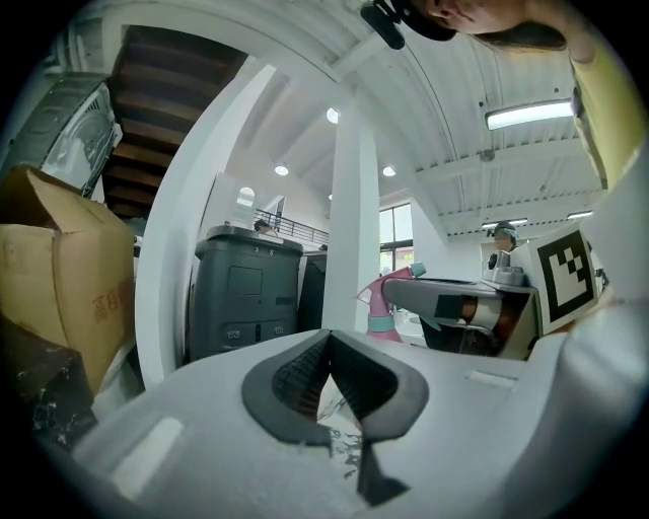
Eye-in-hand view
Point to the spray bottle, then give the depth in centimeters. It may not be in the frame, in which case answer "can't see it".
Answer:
(384, 305), 15.6 centimetres
